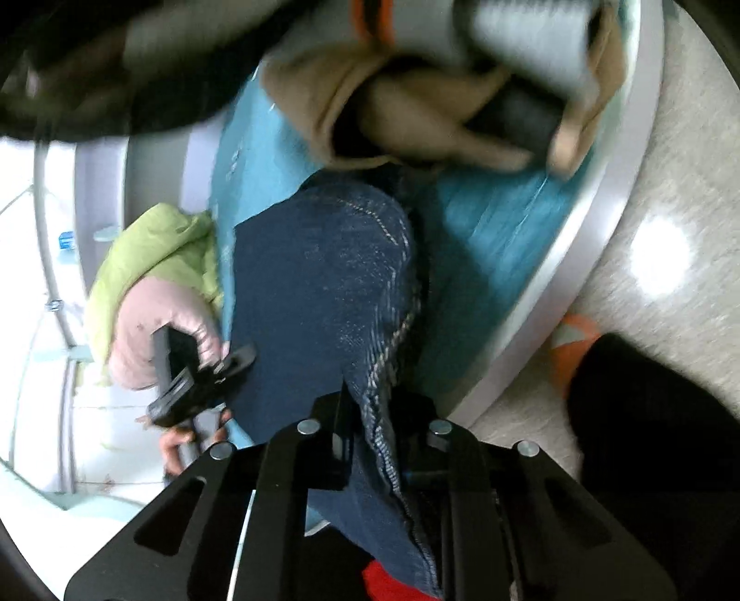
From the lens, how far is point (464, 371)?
17.3 cm

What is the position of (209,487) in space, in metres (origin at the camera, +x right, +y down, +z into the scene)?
(-0.039, 0.045, 0.050)

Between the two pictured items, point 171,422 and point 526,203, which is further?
point 171,422

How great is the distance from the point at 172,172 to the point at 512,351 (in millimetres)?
1306

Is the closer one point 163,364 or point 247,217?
point 163,364

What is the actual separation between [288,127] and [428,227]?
0.323 meters

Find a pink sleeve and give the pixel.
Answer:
(153, 333)

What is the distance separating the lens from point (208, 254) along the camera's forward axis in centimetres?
81.4

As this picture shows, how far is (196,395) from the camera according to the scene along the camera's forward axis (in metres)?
0.274

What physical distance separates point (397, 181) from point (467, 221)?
0.061 metres

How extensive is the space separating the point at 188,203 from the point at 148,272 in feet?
1.646

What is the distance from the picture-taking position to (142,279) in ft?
2.179

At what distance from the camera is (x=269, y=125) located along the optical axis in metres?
0.433

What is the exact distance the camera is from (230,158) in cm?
71.7

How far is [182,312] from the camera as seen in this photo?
0.691 m

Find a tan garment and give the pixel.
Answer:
(416, 120)

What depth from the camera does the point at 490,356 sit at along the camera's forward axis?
0.158 m

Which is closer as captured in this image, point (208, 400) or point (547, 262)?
point (547, 262)

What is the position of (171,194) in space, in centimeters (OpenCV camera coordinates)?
(-85.6, -46.2, 94.2)
